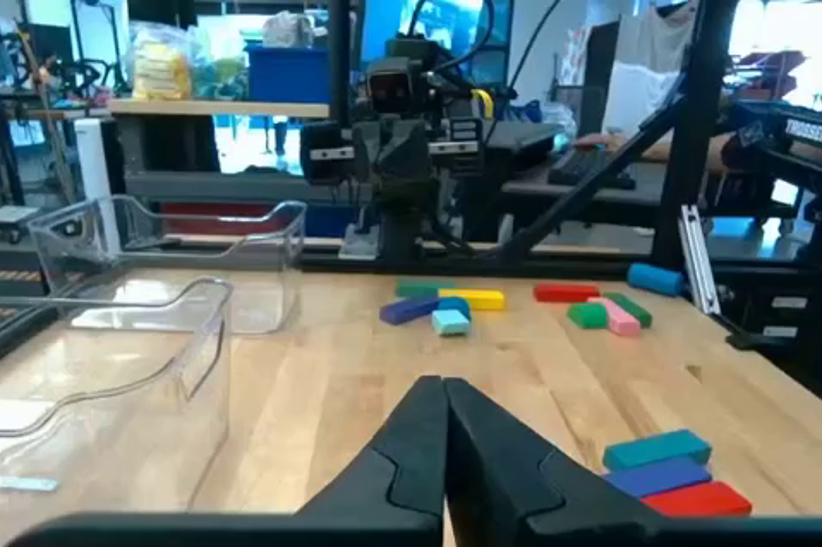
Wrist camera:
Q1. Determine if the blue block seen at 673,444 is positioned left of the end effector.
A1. No.

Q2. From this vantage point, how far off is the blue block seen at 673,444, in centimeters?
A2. 37.7 centimeters.

